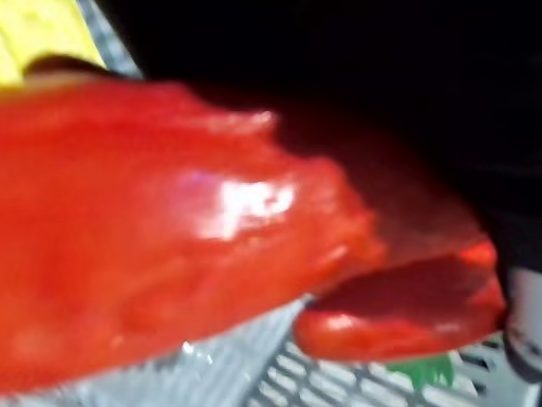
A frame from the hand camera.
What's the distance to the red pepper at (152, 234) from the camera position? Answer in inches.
2.1
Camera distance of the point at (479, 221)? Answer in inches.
2.8
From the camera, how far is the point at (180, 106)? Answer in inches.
2.4
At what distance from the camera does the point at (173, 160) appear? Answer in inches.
2.3
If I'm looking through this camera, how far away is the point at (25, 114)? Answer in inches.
2.1
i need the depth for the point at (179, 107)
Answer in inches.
2.4
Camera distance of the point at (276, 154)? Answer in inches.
2.5
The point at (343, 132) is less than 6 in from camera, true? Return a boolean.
True
